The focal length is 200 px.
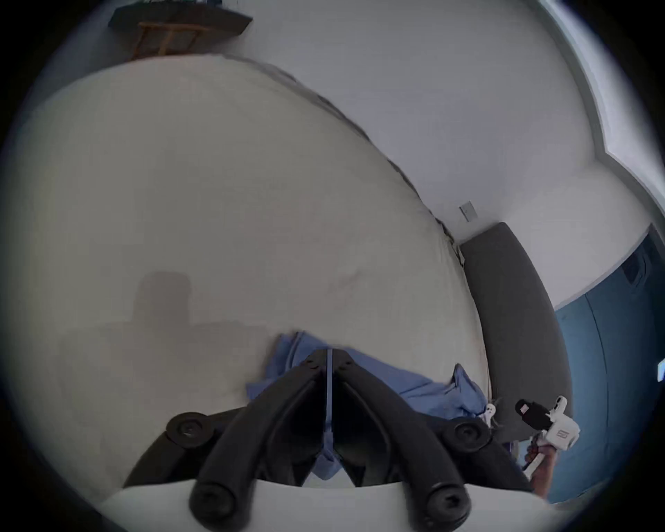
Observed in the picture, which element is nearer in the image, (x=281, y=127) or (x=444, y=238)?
(x=281, y=127)

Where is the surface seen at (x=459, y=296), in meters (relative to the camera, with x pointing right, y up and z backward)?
(0.611, -0.143, -0.823)

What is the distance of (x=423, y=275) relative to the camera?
0.54 meters

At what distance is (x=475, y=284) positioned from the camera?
1149mm

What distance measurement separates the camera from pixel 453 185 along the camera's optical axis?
1.11m

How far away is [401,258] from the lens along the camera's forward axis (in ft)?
1.56

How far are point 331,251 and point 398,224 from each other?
36.5cm

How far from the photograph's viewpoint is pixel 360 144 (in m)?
0.77

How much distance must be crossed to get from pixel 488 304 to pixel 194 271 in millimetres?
1423

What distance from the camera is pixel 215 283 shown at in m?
0.16

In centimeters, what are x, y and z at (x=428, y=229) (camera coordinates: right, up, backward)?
(47.7, 18.7, -90.1)

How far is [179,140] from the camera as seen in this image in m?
0.18

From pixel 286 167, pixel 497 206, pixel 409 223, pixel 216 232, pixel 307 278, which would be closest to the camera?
pixel 216 232

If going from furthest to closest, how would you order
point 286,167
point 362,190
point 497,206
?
point 497,206, point 362,190, point 286,167

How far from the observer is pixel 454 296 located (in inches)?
29.75

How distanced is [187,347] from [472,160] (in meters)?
1.51

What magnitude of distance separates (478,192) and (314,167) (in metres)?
1.33

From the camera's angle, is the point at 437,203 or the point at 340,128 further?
the point at 437,203

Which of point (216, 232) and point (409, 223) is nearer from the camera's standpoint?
point (216, 232)

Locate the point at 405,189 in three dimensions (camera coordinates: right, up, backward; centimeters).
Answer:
(39.9, 42.4, -97.9)

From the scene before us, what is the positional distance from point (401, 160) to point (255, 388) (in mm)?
1328

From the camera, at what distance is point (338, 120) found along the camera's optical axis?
2.486 ft

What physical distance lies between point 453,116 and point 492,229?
3.049 feet
